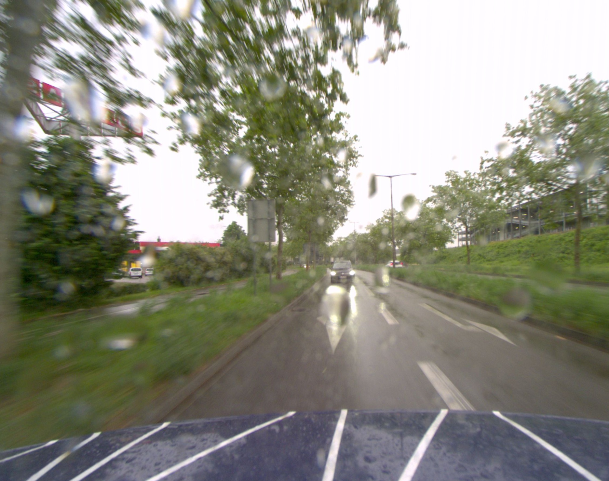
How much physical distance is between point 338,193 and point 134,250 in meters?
20.6

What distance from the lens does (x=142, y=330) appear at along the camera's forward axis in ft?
25.3

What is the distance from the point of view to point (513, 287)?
9.00m

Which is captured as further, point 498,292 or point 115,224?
point 115,224

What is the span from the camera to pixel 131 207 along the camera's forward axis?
48.3ft

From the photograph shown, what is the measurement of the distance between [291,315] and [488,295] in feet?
21.2

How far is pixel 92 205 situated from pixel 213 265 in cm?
1112

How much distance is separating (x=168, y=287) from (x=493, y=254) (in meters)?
59.9

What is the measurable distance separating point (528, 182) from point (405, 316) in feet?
44.9

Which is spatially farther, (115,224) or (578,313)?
(115,224)

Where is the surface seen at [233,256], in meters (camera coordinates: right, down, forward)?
(-6.40, 1.57, 29.14)

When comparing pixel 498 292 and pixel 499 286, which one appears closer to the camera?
pixel 498 292

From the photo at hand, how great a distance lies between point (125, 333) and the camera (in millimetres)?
7599

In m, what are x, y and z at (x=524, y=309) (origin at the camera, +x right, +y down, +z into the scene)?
(5.57, 1.73, 6.66)

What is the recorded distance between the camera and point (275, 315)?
854cm

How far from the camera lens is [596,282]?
1276 cm

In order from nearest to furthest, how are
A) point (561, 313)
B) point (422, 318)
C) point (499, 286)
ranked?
point (561, 313)
point (422, 318)
point (499, 286)

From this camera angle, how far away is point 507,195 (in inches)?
673

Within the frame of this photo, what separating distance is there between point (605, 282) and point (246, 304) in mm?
16477

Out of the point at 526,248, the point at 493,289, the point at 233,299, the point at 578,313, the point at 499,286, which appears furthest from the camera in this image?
the point at 526,248

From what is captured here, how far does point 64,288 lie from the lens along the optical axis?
37.1ft

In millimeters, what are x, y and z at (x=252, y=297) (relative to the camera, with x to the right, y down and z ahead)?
(-2053, 2422, 12679)

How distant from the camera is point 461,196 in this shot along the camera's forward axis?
31955mm
